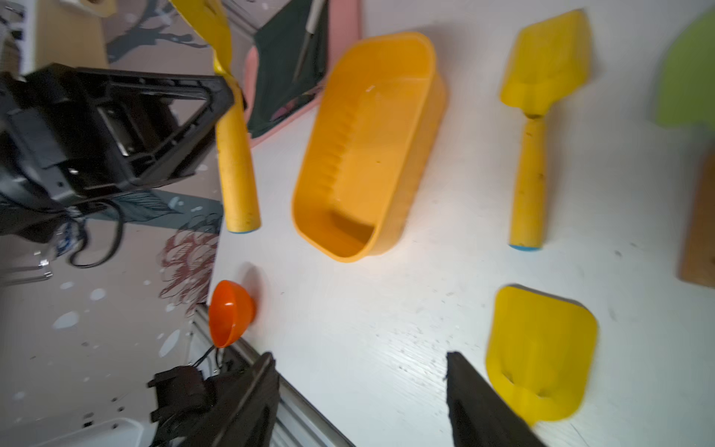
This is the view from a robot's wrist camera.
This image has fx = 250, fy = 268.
Question: After the wrist spins the camera 180 degrees about its viewing axis, where does the wooden handle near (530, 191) appear, left or right?
Answer: left

Question: For a loop over y counting down from height-1 in top-left-origin pixel coordinates, which is reached first, the wooden handle or the yellow shovel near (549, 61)?
Answer: the wooden handle

Question: Would it be wrong to say the wooden handle is in the left half of the picture?
Answer: yes

